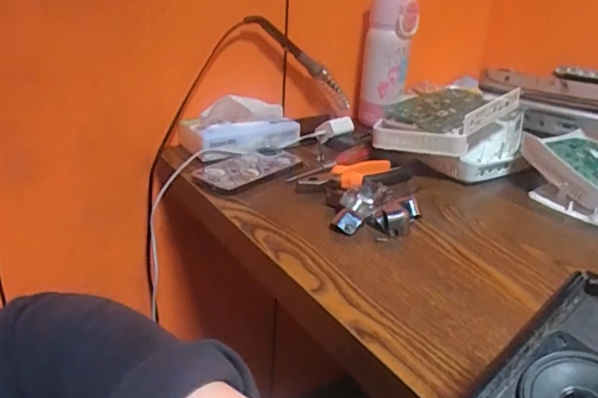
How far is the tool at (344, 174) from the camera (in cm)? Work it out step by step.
Opposite edges: (296, 183), (393, 169)
Physical span parallel to the image plane ≈ 11.9 cm
Span in pixels = √((393 - 296)² + (183 - 169)²) = 98 px
Focal length ≈ 500 px
Distance from the camera = focal length · physical span / span in pixels = 500 · 11.9 / 98 = 60.7 cm
